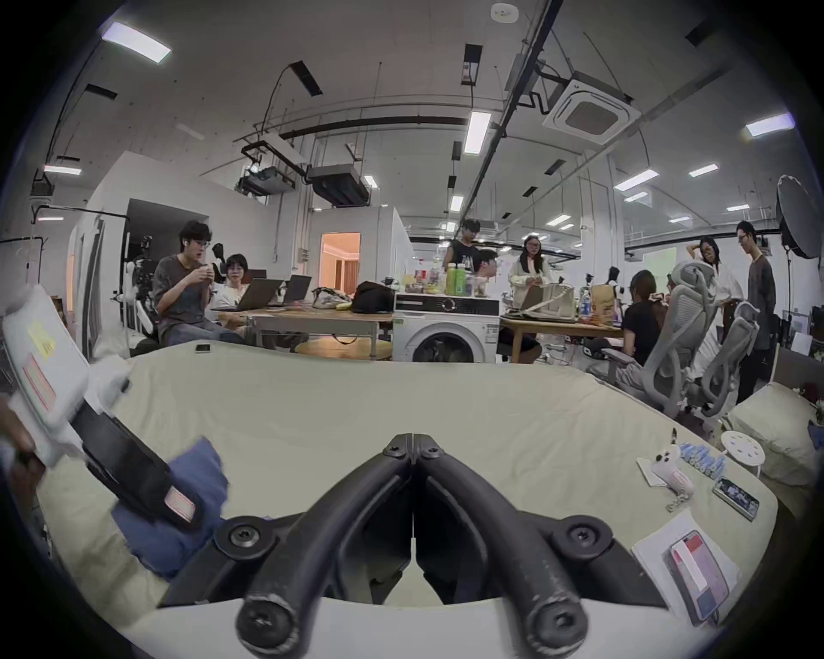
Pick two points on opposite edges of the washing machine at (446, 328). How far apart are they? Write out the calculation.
Real size: about 57.6 cm
Opposite edges: (393, 326), (497, 331)
Size in the image = sqrt((497 - 393)^2 + (331 - 326)^2) = 104 px
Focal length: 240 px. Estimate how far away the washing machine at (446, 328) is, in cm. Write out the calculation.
Distance from the camera = focal length * real size / size in the image = 240 * 57.6 / 104 = 132.9 cm
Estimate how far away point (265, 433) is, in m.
0.400
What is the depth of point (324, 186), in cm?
468.5
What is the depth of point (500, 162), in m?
5.948
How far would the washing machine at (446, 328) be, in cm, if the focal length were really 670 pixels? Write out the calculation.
Distance from the camera = focal length * real size / size in the image = 670 * 57.6 / 104 = 371.1 cm
